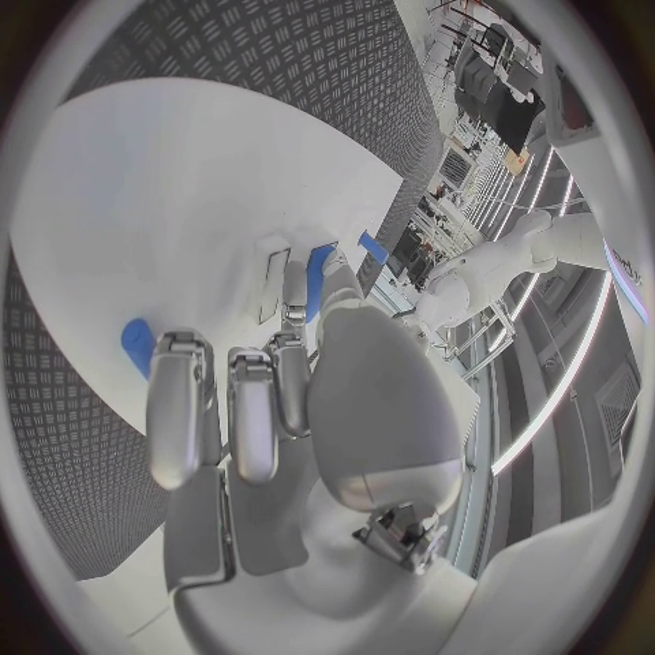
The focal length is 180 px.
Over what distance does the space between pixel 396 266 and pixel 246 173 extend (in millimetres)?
1847

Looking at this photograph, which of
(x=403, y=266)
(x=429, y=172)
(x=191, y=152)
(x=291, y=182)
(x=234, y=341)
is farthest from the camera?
(x=403, y=266)

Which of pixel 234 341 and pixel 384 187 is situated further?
pixel 384 187

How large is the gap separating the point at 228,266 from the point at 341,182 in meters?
0.107

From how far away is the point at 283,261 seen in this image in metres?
0.119

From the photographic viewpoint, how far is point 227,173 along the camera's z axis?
0.208ft

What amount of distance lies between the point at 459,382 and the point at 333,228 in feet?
4.714

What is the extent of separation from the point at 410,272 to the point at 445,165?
129.8 cm

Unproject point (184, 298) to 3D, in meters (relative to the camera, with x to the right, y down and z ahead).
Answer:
(-0.072, -0.012, 0.080)

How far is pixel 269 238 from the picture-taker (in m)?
0.110

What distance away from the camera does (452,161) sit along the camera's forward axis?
1492 millimetres

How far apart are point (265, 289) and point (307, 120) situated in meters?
0.089

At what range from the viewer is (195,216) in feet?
0.207

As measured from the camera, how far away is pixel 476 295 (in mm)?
302

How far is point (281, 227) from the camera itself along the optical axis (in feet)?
0.374

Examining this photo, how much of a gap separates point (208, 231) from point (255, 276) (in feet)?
0.151

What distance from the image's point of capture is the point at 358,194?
169mm

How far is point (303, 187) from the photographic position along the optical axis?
0.350ft

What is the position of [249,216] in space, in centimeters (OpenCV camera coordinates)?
(-3.9, -4.8, 8.8)

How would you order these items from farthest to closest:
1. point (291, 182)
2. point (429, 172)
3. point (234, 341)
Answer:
point (429, 172) → point (234, 341) → point (291, 182)

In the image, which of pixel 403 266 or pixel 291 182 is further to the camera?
pixel 403 266

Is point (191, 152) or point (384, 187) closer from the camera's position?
point (191, 152)

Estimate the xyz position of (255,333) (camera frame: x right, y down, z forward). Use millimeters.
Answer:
(-61, 5, 164)
